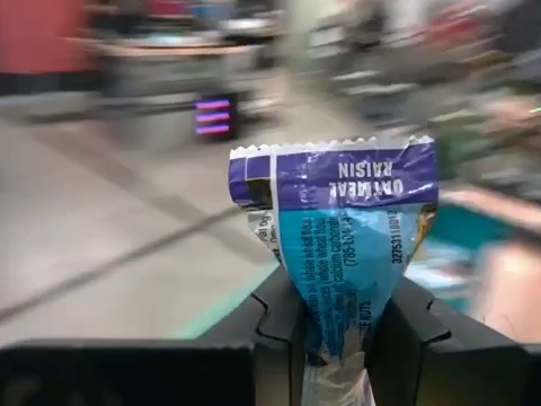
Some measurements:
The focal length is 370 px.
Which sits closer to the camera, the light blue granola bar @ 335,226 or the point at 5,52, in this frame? the light blue granola bar @ 335,226
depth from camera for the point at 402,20 11.4 feet
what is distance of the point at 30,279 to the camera 5.2 feet
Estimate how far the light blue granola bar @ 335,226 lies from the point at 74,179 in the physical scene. 8.8 feet
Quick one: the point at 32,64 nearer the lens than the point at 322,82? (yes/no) yes
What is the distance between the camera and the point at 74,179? 8.0 feet
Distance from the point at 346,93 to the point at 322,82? 1.0 feet
